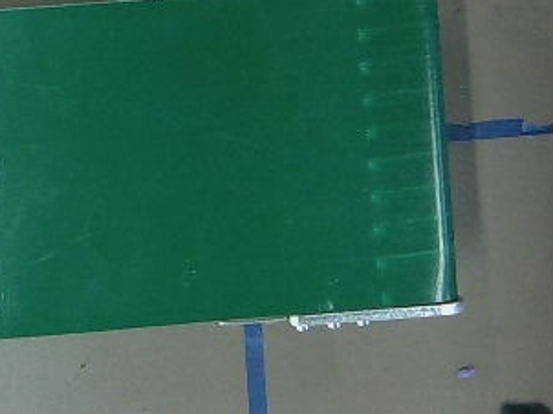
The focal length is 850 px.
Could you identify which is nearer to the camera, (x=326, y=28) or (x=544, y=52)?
(x=326, y=28)

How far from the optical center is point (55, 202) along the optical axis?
0.383 metres

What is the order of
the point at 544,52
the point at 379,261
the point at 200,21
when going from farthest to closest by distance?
the point at 544,52 → the point at 379,261 → the point at 200,21

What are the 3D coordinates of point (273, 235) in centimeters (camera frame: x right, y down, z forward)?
(-0.2, 1.3, 39.9)

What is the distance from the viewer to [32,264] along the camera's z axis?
38.4cm

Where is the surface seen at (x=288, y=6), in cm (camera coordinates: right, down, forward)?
(0.6, -9.2, 38.5)

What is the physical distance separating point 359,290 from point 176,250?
0.087m

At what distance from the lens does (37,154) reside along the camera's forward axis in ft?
1.243

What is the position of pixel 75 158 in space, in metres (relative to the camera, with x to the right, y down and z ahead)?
(-0.092, -0.022, 0.382)

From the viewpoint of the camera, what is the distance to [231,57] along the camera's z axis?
1.264ft

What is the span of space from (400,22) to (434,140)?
0.057 meters

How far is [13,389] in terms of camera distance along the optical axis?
45.6 centimetres

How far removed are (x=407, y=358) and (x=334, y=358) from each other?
0.040 metres

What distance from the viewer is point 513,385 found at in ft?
1.632

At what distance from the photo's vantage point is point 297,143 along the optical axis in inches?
15.58

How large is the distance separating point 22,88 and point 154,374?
178 millimetres

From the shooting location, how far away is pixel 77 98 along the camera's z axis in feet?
1.240

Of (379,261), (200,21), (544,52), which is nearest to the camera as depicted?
(200,21)

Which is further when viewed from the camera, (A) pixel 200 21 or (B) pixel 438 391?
(B) pixel 438 391

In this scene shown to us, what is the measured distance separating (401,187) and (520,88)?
11.6 centimetres

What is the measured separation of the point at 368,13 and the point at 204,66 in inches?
3.16

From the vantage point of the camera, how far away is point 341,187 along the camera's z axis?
0.401m

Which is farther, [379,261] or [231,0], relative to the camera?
[379,261]
